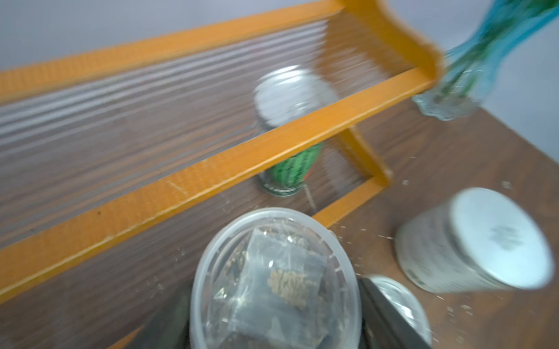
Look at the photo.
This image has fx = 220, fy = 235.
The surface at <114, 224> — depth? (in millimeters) about 106 mm
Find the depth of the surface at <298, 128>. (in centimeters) about 15.2 cm
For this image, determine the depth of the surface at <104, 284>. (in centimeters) about 22.3 cm
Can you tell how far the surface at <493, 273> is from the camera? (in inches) about 7.5 in
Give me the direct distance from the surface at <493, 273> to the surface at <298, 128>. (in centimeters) about 20.0 cm
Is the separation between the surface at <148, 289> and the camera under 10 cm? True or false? false
